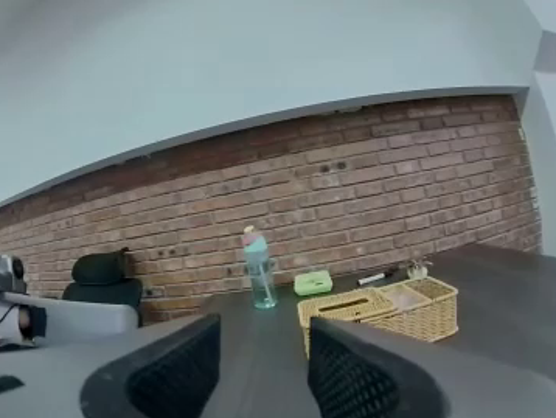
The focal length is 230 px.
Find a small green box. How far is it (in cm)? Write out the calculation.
Location: (308, 285)
Edge pixels: (293, 286), (332, 280)
Size in pixels = sqrt((332 - 293)^2 + (286 - 280)^2) = 39 px
Real size ≈ 13.8 cm
Depth = focal length * real size / size in pixels = 230 * 13.8 / 39 = 81.4 cm
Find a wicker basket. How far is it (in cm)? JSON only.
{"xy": [364, 303], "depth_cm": 41.9}
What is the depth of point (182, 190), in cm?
101.8
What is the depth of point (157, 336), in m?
0.078
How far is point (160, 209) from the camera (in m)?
1.028
